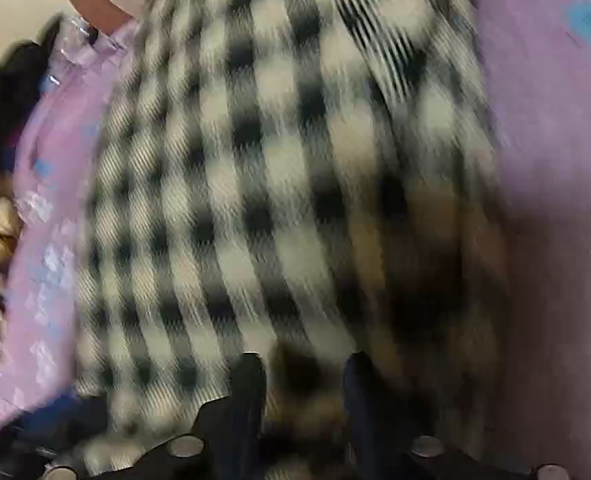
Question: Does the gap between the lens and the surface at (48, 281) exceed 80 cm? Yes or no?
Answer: no

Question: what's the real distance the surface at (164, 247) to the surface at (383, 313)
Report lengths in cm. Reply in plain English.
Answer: The surface at (164, 247) and the surface at (383, 313) are 8.5 cm apart.

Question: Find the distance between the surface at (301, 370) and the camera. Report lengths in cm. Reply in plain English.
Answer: The camera sees the surface at (301, 370) at a depth of 11.1 cm.

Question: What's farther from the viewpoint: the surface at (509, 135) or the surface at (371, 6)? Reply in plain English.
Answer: As for the surface at (509, 135) and the surface at (371, 6), the farther away is the surface at (509, 135).

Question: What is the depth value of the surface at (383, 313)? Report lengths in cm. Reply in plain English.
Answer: As far as I can tell, the surface at (383, 313) is 9.5 cm from the camera.

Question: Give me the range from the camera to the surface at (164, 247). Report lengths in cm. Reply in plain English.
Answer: In camera coordinates, the surface at (164, 247) has a depth of 14.5 cm.

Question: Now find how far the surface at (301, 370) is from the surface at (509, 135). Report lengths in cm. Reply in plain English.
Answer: Going straight from the surface at (509, 135) to the surface at (301, 370) covers 9.4 cm.

